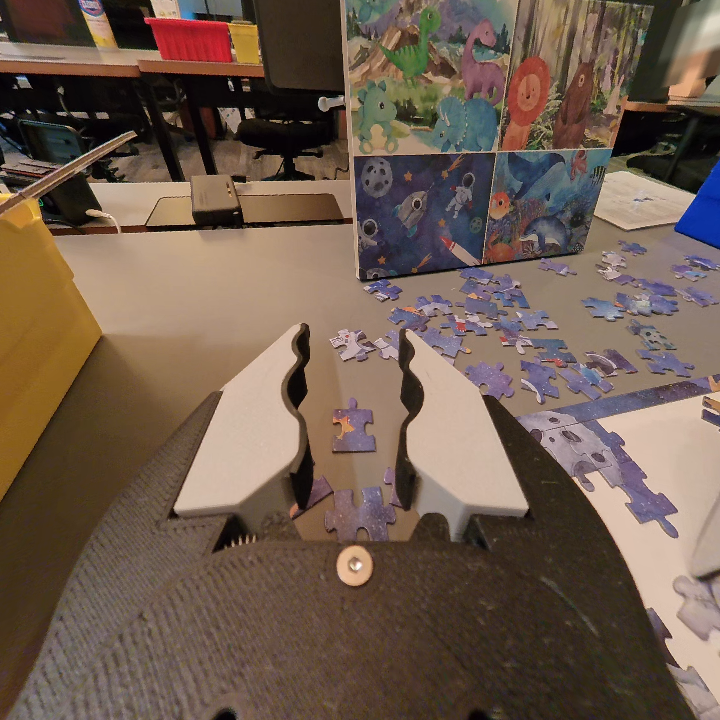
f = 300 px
<question>Estimate how far from the lens point (373, 306) is. Answer in meters. Use a full sentence.</question>
<answer>The distance from the camera to point (373, 306) is 0.294 metres.</answer>
<question>What's the z-distance of point (308, 104) from the camera? Answer in meters. Use a full sentence.</question>
<answer>Relative to the camera, point (308, 104) sits at a depth of 1.534 metres.</answer>
<question>How far off is point (150, 457) from point (390, 70)? Answer in meters. Use a full sentence.</question>
<answer>Point (150, 457) lies at a distance from point (390, 70) of about 0.337 metres.</answer>
